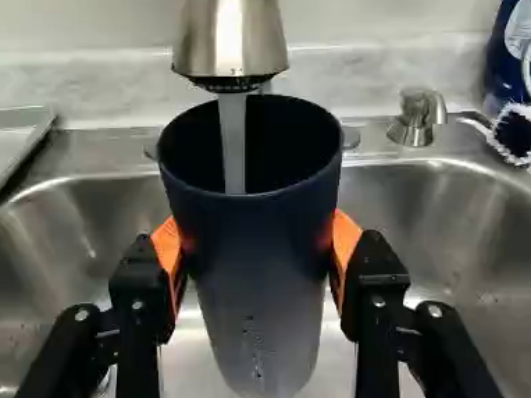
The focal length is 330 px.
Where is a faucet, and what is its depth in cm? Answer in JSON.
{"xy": [423, 105], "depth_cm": 37.1}
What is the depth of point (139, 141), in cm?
41.9
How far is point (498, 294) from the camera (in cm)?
34.8
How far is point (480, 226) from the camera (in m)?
0.361
